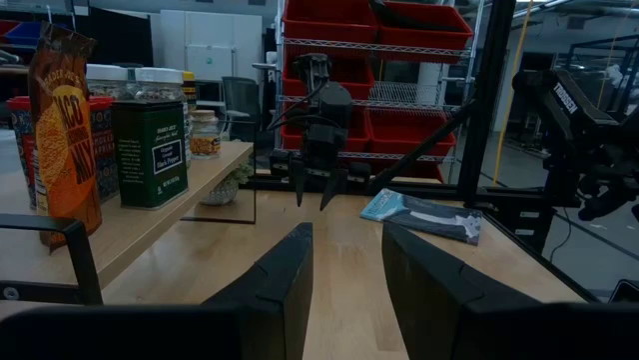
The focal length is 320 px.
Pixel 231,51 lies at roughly 453.7 centimeters from the camera.
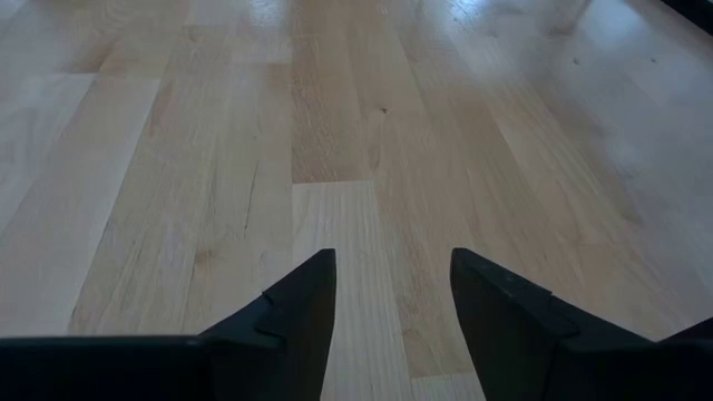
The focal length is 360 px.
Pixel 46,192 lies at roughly 17.8 centimeters from the camera.
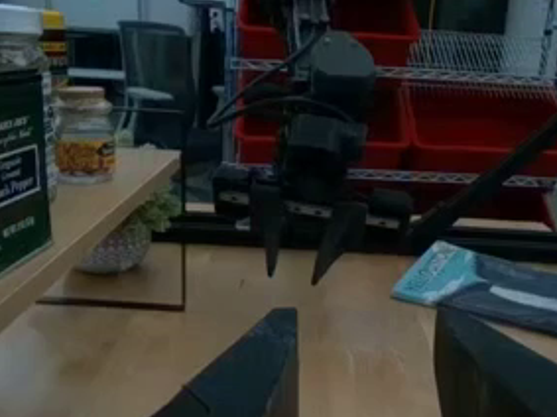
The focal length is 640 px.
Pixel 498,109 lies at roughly 214.0 centimeters from the camera.
